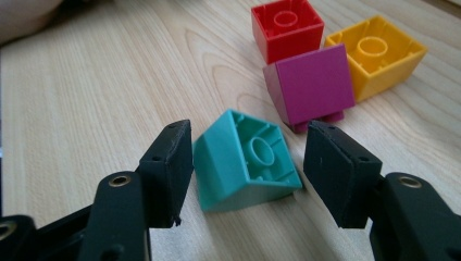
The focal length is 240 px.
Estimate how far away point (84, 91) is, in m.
0.158
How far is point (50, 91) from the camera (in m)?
0.164
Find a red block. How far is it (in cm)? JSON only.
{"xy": [285, 28], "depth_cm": 12.9}
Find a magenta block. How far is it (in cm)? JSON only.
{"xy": [312, 83], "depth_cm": 10.3}
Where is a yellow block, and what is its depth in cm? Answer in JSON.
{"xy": [374, 56], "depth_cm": 10.8}
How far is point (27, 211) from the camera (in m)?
0.119
